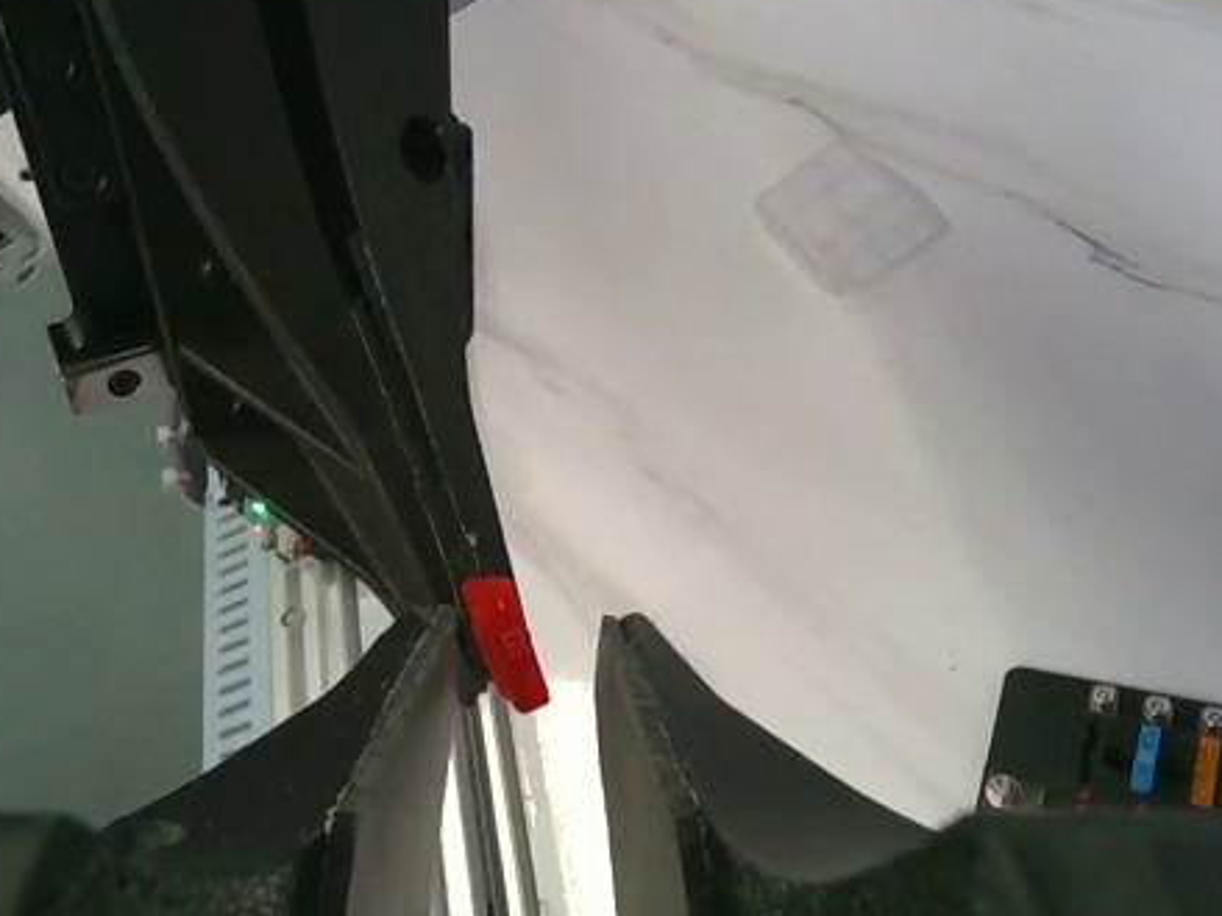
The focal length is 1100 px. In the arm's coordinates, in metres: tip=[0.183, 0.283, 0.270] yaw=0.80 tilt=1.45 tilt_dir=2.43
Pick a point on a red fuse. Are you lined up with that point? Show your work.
Red fuse: at (502, 641)
Where the gripper would land if lowered vertically: (512, 640)
Offset right in the picture ≈ -0.001 m
Offset up in the picture ≈ 0.000 m
Picture right, in the arm's axes = (cos(yaw), sin(yaw)) = (cos(0.80), sin(0.80)) = (0.697, 0.717)
Picture up, in the arm's axes = (-sin(yaw), cos(yaw)) = (-0.717, 0.697)
Move = offset right · picture right + offset up · picture up = -0.001 · (0.697, 0.717) + 0.000 · (-0.717, 0.697) = (-0.001, -0.001) m
Target = tip + move = (0.183, 0.283) + (-0.001, -0.001) = (0.182, 0.282) m
Distance to move = √((-0.001)² + (-0.001)²) = 0.001 m
Lined up (within 0.02 m)? 0.001 < 0.02, so yes
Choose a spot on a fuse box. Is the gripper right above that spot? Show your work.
Fuse box: at (1114, 744)
Where the gripper would land if lowered vertically: (512, 640)
Offset right in the picture ≈ 0.085 m
Offset up in the picture ≈ 0.048 m (measured in the arm's xy plane; from this camera angle, the point appears below the landing spot)
Picture right, in the arm's axes = (cos(yaw), sin(yaw)) = (cos(0.80), sin(0.80)) = (0.697, 0.717)
Picture up, in the arm's axes = (-sin(yaw), cos(yaw)) = (-0.717, 0.697)
Move = offset right · picture right + offset up · picture up = 0.085 · (0.697, 0.717) + 0.048 · (-0.717, 0.697) = (0.025, 0.094) m
Target = tip + move = (0.183, 0.283) + (0.025, 0.094) = (0.208, 0.377) m
Distance to move = √(0.025² + 0.094²) = 0.097 m
Lined up (within 0.02 m)? 0.097 ≥ 0.02, so no
